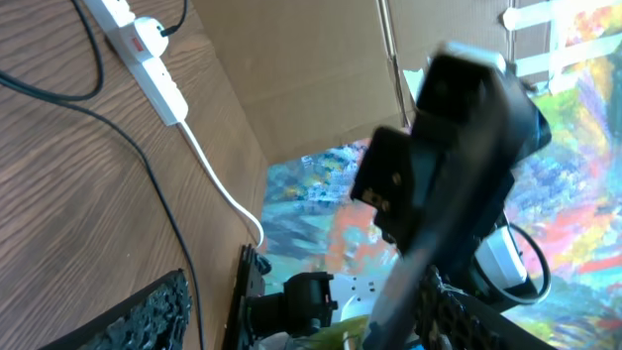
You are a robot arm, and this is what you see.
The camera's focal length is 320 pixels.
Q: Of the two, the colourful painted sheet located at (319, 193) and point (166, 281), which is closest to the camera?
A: point (166, 281)
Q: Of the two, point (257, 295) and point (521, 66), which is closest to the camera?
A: point (257, 295)
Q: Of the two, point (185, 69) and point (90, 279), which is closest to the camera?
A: point (90, 279)
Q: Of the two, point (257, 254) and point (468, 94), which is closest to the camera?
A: point (468, 94)
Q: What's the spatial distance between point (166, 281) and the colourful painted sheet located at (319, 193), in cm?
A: 105.0
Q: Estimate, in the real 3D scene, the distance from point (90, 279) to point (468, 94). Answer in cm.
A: 35.9
